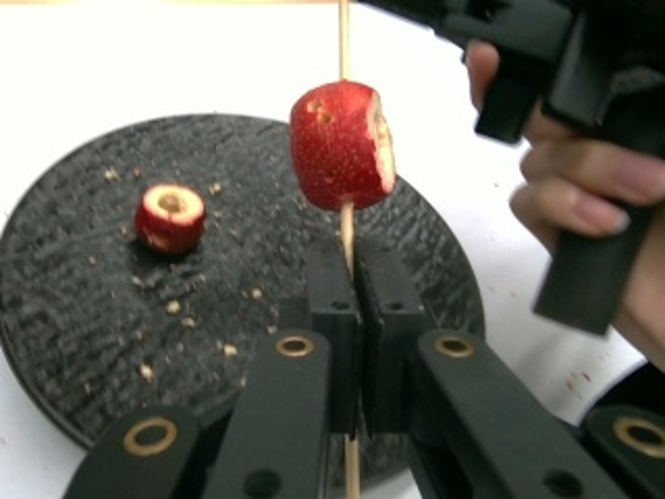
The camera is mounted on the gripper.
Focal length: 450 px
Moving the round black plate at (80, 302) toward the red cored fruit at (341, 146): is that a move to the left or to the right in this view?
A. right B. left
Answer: A
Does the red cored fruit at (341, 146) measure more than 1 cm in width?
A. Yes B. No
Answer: A
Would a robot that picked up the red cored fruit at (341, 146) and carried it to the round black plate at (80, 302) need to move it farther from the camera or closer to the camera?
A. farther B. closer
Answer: A
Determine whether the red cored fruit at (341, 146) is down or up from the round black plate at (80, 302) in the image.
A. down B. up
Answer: B
